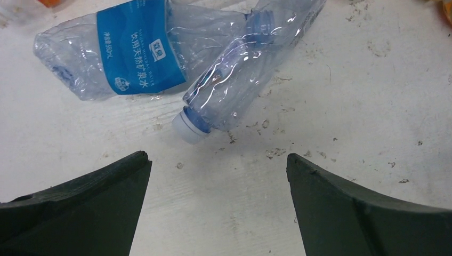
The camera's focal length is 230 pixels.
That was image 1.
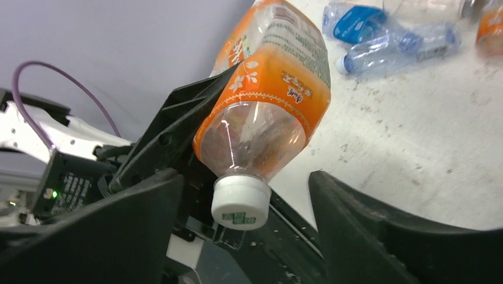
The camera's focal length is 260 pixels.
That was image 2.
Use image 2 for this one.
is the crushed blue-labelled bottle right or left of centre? Right.
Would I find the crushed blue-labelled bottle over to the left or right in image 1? Left.
